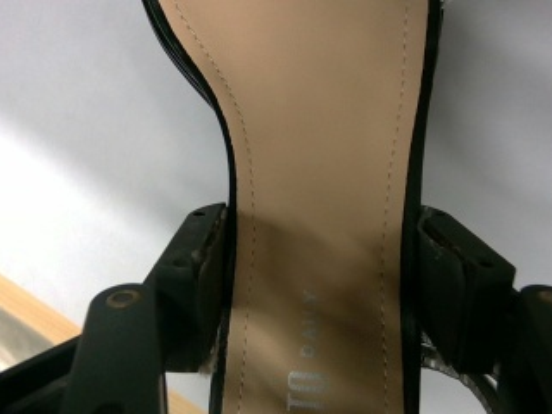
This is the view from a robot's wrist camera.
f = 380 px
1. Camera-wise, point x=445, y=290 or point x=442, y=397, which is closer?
Point x=445, y=290.
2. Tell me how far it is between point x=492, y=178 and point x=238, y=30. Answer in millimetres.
Roughly 115 millimetres.
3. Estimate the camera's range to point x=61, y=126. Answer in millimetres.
Roughly 164 millimetres.
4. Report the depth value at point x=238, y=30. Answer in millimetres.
Roughly 82 millimetres.
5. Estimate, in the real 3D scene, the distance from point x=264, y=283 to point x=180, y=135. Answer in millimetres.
Roughly 94 millimetres.
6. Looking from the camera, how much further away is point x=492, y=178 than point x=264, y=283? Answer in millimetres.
Roughly 59 millimetres.
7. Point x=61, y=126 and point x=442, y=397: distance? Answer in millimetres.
Roughly 205 millimetres.
